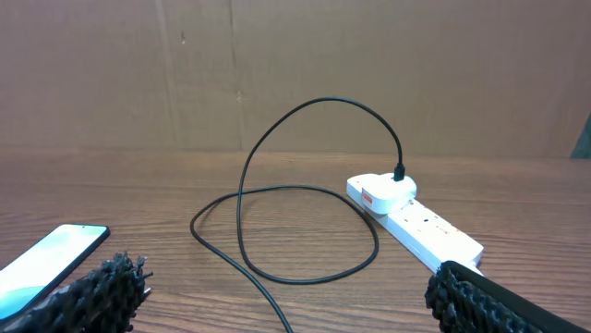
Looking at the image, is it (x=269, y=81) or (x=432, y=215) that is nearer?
(x=432, y=215)

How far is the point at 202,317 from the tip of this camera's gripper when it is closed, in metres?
0.24

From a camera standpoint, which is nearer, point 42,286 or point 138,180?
point 42,286

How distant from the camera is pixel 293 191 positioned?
0.50 meters

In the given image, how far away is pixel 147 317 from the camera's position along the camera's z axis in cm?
28.7

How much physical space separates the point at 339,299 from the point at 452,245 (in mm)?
141

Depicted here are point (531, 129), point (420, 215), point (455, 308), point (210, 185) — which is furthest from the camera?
point (531, 129)

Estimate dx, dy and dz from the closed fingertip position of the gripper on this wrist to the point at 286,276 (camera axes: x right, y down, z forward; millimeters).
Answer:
(-6, 88, 236)

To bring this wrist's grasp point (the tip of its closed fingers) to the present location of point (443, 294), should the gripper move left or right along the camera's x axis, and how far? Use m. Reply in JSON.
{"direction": "right", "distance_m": 0.047}

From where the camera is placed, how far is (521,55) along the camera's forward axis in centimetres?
52.1

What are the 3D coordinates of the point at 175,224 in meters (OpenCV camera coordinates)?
(-0.164, 0.083, 0.419)

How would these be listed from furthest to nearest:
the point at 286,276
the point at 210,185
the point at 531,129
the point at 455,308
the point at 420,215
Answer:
the point at 531,129 → the point at 210,185 → the point at 420,215 → the point at 286,276 → the point at 455,308

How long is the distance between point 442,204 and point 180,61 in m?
0.54

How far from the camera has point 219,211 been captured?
0.45m

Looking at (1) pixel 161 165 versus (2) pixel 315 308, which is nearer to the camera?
(2) pixel 315 308

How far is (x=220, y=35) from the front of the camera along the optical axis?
1.842 ft

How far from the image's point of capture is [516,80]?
538 mm

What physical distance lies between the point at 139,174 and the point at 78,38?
0.998ft

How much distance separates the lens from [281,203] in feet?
1.52

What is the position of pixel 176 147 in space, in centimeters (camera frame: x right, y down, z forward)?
(-25.8, -4.0, 66.6)

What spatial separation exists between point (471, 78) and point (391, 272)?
1.355 feet

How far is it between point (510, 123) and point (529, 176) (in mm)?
110

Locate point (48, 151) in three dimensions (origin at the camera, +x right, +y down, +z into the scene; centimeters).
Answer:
(-55.5, -3.2, 67.5)

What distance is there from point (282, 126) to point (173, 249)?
13.17 inches

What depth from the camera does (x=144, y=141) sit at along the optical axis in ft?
2.19

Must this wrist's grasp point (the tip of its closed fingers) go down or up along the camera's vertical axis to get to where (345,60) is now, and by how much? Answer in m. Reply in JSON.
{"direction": "up", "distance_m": 0.229}

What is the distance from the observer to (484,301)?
7.3 cm
